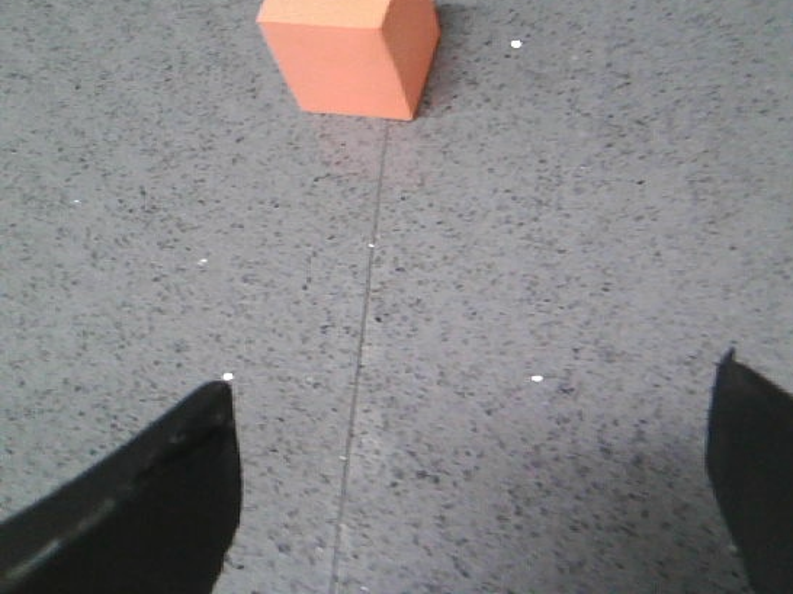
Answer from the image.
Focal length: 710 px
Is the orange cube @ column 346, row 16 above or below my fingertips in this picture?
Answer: Above.
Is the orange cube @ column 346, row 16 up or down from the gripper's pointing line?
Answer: Up.
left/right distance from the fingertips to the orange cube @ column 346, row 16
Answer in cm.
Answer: Left by 5.4 centimeters.
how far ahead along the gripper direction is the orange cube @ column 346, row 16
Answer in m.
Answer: 0.225 meters.
